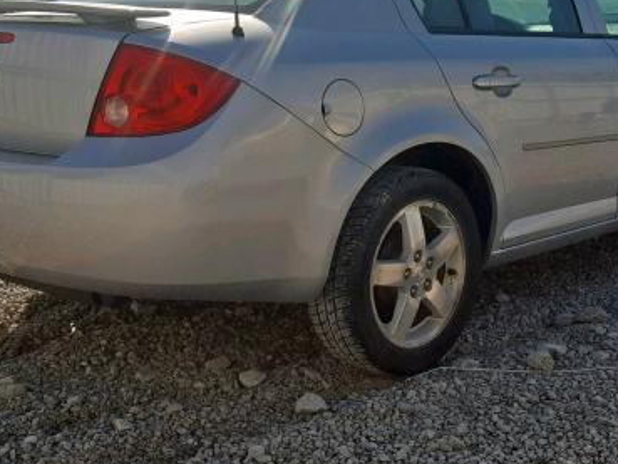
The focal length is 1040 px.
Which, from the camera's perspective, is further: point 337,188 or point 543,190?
point 543,190

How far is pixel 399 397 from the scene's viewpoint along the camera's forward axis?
10.7ft

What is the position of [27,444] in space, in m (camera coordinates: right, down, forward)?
(-0.80, 0.60, 3.03)

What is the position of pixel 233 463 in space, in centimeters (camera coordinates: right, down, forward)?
(-20, 63, 288)

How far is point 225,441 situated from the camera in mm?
3025

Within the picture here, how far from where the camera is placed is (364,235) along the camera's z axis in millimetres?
3207

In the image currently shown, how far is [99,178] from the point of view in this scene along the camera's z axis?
2.89 metres

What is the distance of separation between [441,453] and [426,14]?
148 cm

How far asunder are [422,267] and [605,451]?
867mm

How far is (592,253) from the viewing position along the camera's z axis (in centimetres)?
509

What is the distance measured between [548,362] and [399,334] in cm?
54

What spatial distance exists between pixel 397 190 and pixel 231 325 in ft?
3.20

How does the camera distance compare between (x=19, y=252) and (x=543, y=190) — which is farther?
(x=543, y=190)

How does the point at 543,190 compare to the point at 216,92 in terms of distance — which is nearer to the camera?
the point at 216,92

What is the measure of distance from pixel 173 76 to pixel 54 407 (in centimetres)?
112

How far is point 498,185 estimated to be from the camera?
3.66 meters

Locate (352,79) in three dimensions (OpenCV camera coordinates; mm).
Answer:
(133, -466, 3150)

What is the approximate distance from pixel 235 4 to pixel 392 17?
571mm

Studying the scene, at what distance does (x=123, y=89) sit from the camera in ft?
9.63

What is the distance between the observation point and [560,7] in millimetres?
4058

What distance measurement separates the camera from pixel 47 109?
10.1 feet
